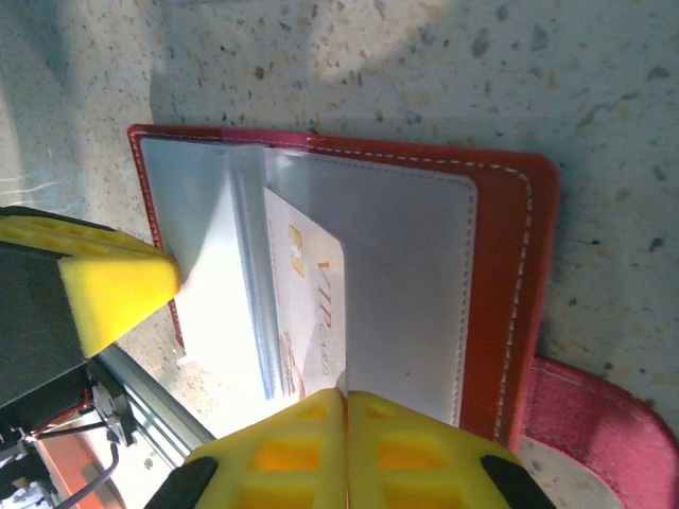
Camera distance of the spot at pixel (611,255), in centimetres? 6.9 centimetres.
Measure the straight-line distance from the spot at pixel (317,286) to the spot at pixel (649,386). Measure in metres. 0.070 metres.
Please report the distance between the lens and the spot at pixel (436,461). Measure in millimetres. 68 millimetres.
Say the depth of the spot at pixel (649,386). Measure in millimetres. 72 millimetres.
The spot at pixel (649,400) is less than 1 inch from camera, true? No.
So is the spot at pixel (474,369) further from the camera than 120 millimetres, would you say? No.
